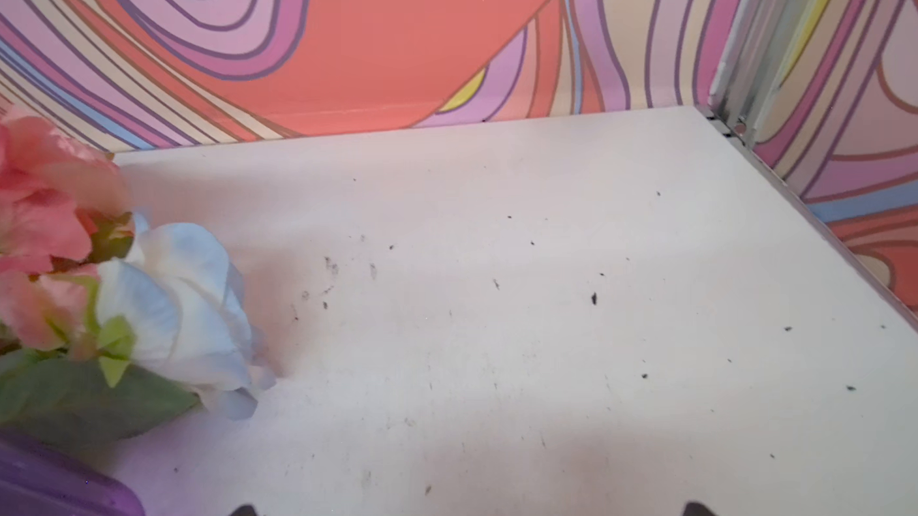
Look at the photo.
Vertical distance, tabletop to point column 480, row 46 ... 4.6 centimetres.
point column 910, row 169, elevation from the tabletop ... 1.8 centimetres.
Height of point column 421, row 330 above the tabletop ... 0.0 centimetres.
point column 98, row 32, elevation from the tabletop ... 7.6 centimetres.
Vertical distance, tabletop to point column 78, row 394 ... 4.3 centimetres.
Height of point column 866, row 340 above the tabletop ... 0.0 centimetres.
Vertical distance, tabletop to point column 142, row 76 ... 4.2 centimetres.
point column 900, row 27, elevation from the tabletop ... 7.9 centimetres.
